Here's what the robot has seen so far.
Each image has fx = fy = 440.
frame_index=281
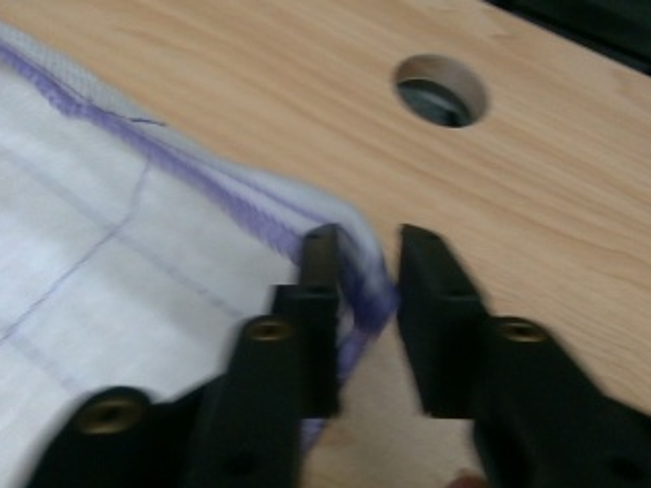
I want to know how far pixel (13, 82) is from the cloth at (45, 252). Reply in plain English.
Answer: Going straight from pixel (13, 82) to the cloth at (45, 252) covers 8.2 cm.
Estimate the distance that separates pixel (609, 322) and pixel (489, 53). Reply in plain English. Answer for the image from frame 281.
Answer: The 3D distance between pixel (609, 322) and pixel (489, 53) comes to 15.0 cm.
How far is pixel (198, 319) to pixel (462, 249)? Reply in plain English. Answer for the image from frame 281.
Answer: The 3D distance between pixel (198, 319) and pixel (462, 249) comes to 10.5 cm.
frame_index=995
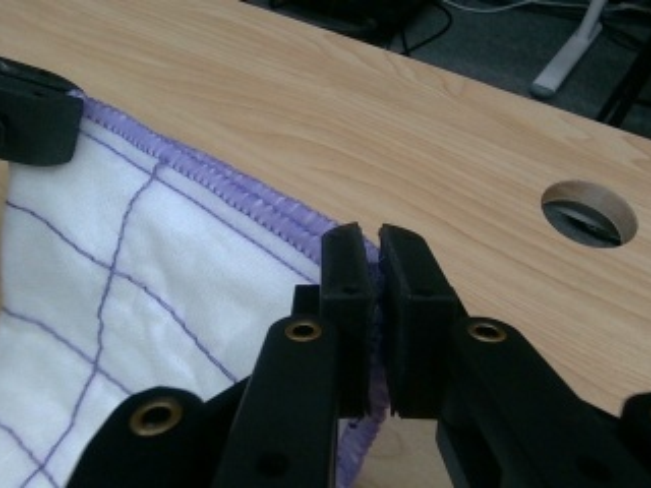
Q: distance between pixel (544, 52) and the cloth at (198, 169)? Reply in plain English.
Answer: In the real scene, pixel (544, 52) and the cloth at (198, 169) are separated by 167.2 cm, point to point.
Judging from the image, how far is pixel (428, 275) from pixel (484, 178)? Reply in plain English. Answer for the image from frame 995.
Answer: Going straight from pixel (428, 275) to pixel (484, 178) covers 20.2 cm.
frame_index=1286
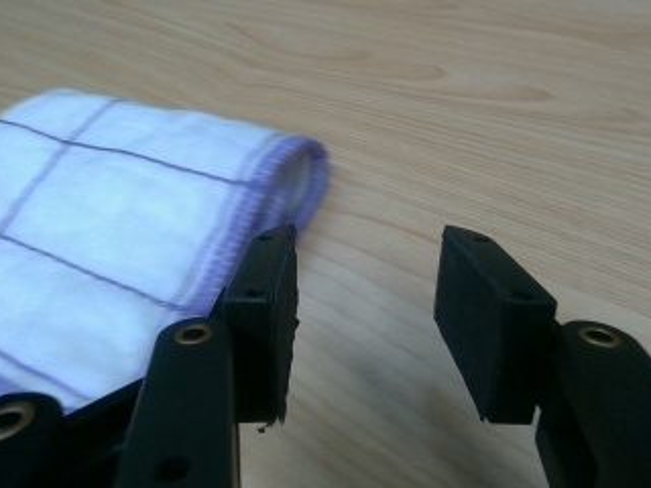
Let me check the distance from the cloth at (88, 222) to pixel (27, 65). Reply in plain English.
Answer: The estimated distance from pixel (27, 65) to the cloth at (88, 222) is 18.5 cm.
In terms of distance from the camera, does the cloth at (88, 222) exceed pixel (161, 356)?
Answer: Yes
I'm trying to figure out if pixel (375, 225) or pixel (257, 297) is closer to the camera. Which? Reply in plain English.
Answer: Weighing pixel (375, 225) against pixel (257, 297) for camera distance, the nearer is pixel (257, 297).
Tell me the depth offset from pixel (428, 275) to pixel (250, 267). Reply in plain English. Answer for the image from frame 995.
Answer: The range offset of pixel (250, 267) beyond pixel (428, 275) is 2.2 cm.
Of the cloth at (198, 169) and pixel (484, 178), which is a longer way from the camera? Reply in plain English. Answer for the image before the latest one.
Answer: Measured from the camera, the farther of the cloth at (198, 169) and pixel (484, 178) is pixel (484, 178).
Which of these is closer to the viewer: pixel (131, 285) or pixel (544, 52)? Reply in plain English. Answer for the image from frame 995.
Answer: Comparing pixel (131, 285) with pixel (544, 52), the nearer to the camera is pixel (131, 285).
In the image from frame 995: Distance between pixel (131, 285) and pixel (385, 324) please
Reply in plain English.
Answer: The segment joining pixel (131, 285) and pixel (385, 324) has a length of 8.1 cm.
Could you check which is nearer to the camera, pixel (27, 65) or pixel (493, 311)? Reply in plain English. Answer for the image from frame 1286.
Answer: From the camera's viewpoint, the closer of pixel (27, 65) and pixel (493, 311) is pixel (493, 311).
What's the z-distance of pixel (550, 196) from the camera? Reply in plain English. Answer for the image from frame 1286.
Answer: Seen from the camera, pixel (550, 196) lies at a depth of 16.3 cm.
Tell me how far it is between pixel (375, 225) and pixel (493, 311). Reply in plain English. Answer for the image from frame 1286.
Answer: The straight-line distance between pixel (375, 225) and pixel (493, 311) is 9.4 cm.
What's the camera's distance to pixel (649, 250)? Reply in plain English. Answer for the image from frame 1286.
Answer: Pixel (649, 250) appears at a camera distance of 14.5 cm.
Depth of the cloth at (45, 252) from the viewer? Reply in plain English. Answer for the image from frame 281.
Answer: The cloth at (45, 252) lies at roughly 15.1 cm from the camera.
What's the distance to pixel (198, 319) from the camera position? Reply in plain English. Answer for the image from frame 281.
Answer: The depth of pixel (198, 319) is 14.7 cm.
